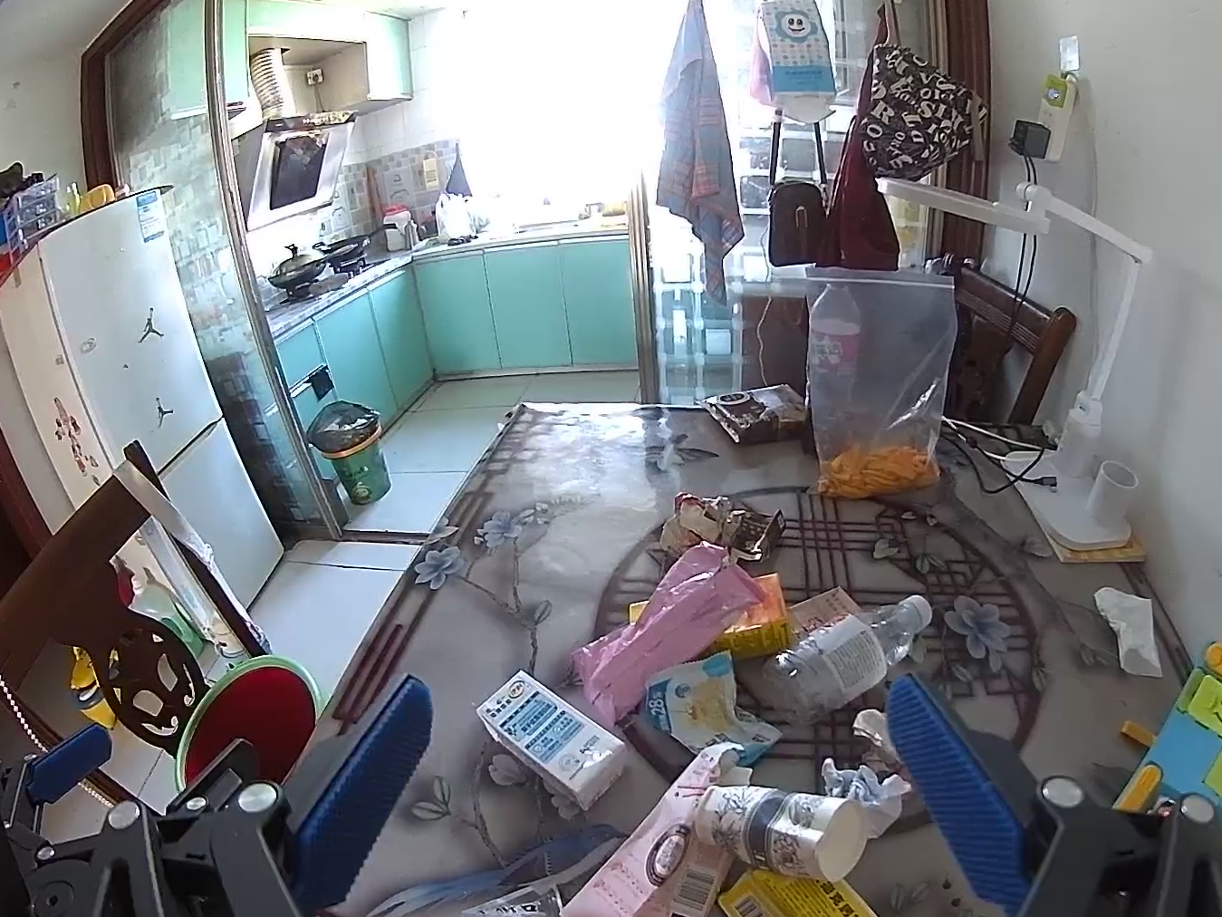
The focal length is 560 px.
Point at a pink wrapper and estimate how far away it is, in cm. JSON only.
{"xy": [701, 593], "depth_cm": 43.2}
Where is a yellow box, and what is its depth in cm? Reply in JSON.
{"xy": [762, 631], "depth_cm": 43.2}
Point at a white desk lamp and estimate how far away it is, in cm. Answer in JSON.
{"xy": [1059, 508], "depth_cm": 57.8}
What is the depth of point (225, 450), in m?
1.441
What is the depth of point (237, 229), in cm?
115.9
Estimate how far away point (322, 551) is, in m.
1.811
